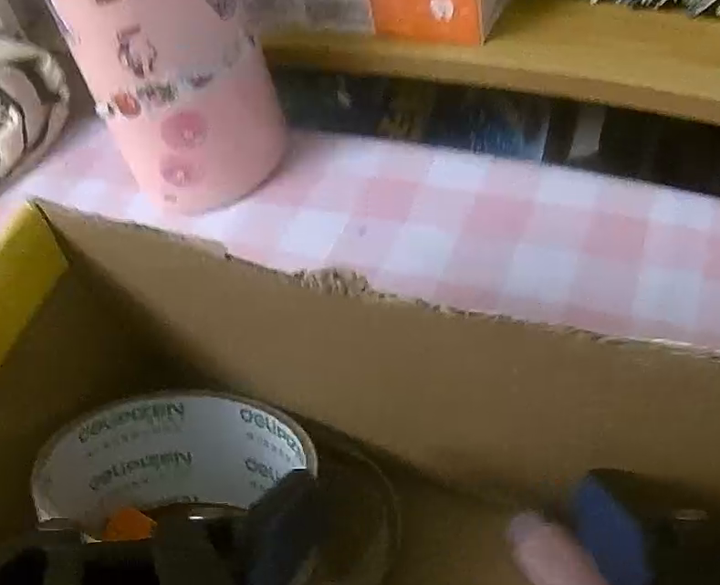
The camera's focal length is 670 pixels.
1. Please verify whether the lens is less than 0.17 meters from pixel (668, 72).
no
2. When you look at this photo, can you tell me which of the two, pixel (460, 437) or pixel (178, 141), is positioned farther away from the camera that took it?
pixel (178, 141)
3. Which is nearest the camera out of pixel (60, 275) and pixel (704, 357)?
pixel (704, 357)
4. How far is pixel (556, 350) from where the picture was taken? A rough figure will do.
about 0.12 meters
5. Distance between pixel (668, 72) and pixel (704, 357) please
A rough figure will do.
about 0.22 meters
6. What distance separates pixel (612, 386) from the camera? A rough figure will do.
about 0.12 meters
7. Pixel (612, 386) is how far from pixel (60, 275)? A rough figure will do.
about 0.16 meters
